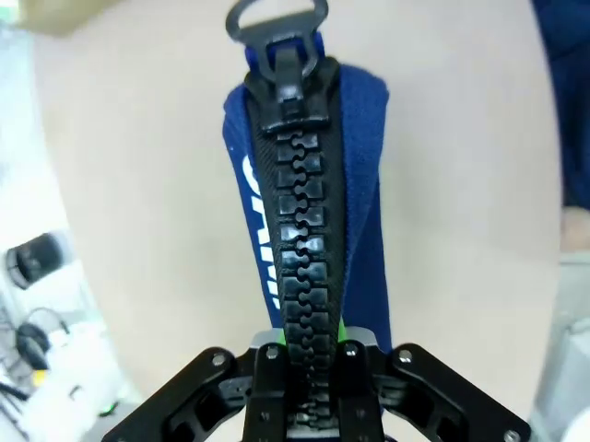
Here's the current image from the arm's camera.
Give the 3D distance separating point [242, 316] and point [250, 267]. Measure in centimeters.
Approximately 6.2 cm.

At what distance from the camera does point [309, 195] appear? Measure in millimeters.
Approximately 92 mm.

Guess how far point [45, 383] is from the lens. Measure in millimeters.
Approximately 415 mm.

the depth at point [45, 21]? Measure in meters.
Approximately 0.235 m.

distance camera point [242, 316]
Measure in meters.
Approximately 0.367 m.

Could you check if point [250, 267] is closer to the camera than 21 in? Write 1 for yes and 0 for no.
1

